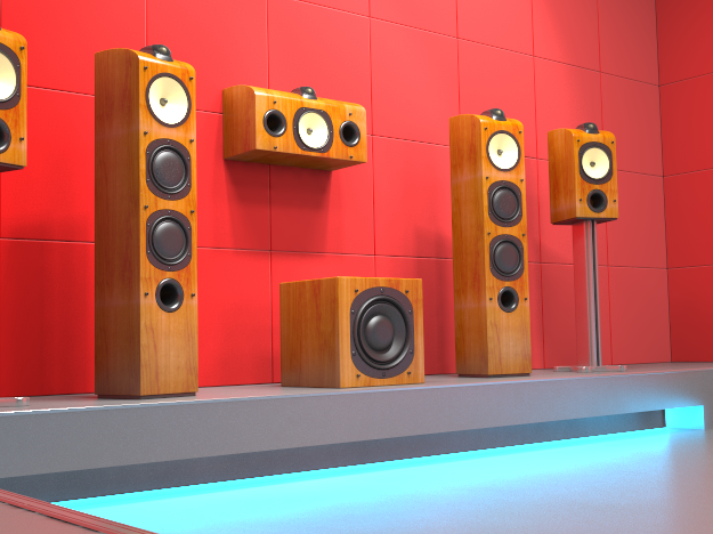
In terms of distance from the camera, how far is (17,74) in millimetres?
2782

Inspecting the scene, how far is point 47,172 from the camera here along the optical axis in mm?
3359

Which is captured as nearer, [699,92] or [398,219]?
[398,219]

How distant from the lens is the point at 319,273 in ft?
13.1

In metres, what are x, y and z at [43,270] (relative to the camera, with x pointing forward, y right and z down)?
(3.33, -1.01, 0.01)

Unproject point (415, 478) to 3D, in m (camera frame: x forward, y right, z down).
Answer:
(2.92, 0.17, 0.61)

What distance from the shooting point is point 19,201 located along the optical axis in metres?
3.30

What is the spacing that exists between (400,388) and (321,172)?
1.17 meters

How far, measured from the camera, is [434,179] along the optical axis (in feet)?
14.4

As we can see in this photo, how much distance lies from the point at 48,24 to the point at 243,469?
5.24 feet

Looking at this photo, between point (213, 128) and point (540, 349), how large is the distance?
191 centimetres

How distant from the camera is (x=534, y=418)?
3523mm

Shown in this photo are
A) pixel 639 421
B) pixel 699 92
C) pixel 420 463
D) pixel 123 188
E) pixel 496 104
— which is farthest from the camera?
pixel 699 92

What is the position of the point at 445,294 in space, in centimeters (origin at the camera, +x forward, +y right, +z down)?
(437, 39, 12)

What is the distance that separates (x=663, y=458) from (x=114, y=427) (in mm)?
1727

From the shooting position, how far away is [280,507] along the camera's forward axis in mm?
2486

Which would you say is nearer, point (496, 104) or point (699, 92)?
point (496, 104)

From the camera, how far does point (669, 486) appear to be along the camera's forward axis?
2606 mm

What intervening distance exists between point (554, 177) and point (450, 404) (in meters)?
1.45

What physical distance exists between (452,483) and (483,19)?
255 centimetres

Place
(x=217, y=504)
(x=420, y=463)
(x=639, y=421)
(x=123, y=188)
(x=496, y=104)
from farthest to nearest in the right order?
(x=496, y=104), (x=639, y=421), (x=420, y=463), (x=123, y=188), (x=217, y=504)

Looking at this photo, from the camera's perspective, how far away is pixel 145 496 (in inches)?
108

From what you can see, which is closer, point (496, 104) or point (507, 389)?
point (507, 389)
